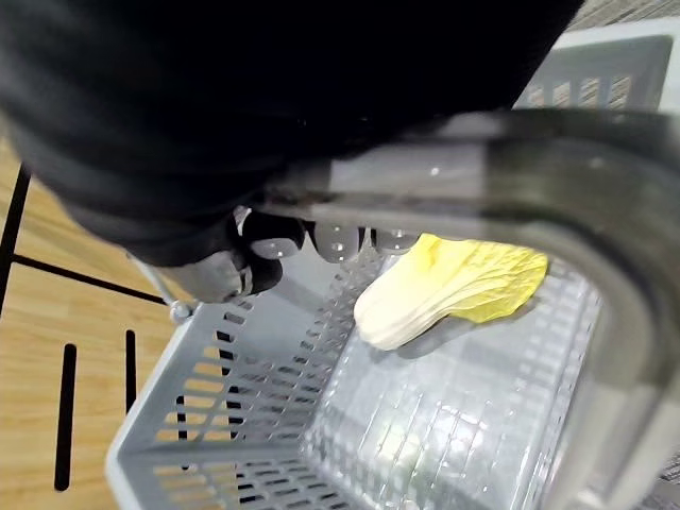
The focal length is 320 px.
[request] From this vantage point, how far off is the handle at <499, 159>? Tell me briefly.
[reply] I'd estimate 4.7 cm.
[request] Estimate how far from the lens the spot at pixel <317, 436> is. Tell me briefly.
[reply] 34.3 cm.
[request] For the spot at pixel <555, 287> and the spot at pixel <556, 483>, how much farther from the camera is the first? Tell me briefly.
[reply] Something like 20.5 cm.
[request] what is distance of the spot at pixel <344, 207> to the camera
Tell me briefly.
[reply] The camera is 6.2 cm from the spot at pixel <344, 207>.
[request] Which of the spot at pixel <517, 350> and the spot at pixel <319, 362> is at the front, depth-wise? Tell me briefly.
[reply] It's the spot at pixel <517, 350>.
